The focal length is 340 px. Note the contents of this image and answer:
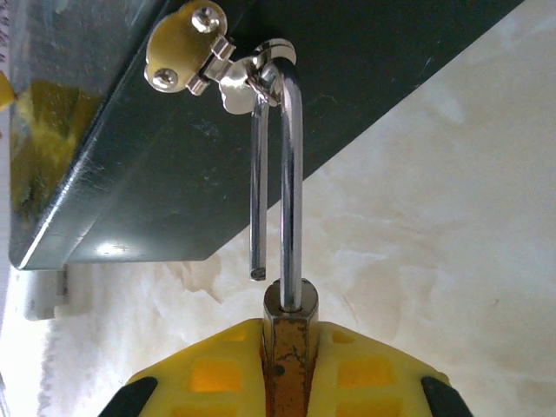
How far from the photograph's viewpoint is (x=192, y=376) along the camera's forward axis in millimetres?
69

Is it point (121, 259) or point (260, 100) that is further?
point (121, 259)

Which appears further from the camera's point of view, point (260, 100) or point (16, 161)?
point (16, 161)

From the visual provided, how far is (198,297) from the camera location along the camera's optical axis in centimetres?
19.1

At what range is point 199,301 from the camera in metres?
0.190

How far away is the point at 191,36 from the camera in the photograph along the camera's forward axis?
0.065m

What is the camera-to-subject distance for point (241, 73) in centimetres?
7.3

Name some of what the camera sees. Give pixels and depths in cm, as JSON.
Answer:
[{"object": "padlock", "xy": [291, 316], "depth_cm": 7.2}, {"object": "hasp", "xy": [183, 49], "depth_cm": 6.7}, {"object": "box", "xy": [130, 174], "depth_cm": 10.3}, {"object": "steel shackle", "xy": [293, 174], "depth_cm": 7.3}]

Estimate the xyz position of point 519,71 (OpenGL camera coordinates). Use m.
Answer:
(0.069, 0.040, -0.096)

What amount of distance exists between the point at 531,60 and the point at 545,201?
0.040 m

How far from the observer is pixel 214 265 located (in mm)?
184

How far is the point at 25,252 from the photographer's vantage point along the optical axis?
0.126 metres

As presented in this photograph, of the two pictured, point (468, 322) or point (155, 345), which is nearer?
point (468, 322)

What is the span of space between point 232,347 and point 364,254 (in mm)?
65

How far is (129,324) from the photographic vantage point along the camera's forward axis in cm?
24.5

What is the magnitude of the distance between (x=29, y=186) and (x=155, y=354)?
0.445ft

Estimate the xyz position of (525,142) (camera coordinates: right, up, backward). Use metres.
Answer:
(0.069, 0.019, -0.094)

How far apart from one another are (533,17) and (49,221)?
158 millimetres
